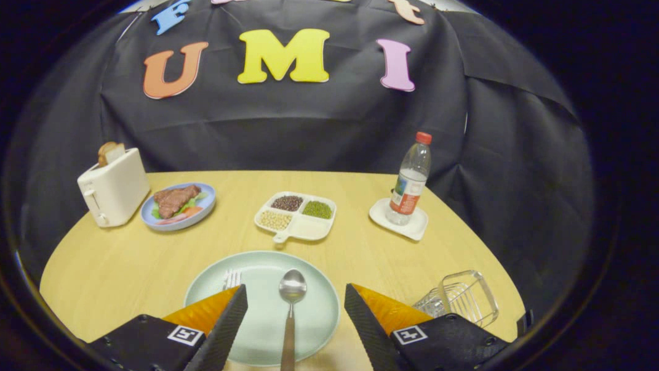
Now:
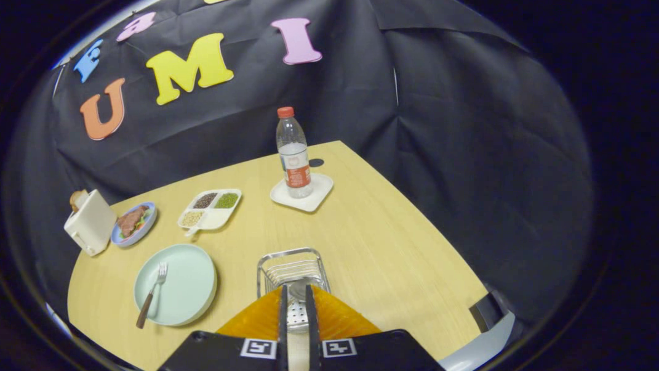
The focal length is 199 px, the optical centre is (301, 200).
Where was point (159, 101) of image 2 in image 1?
[240, 78]
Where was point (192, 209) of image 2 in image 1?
[271, 208]
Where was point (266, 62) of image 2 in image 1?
[362, 77]
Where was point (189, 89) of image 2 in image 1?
[279, 77]
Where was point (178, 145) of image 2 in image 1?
[245, 132]
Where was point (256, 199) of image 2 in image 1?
[351, 216]
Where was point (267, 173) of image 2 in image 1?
[353, 191]
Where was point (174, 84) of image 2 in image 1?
[264, 66]
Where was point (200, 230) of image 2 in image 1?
[290, 237]
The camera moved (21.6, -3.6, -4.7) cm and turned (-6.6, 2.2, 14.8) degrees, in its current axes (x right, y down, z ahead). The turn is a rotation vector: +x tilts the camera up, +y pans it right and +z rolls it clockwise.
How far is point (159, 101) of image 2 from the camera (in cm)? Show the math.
Match in image 1: (240, 78)
Lens distortion: too large to triangulate
Depth by eye ≈ 56.8 cm
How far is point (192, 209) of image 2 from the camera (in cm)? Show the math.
Match in image 1: (271, 208)
Lens distortion: too large to triangulate
Depth by eye ≈ 48.6 cm
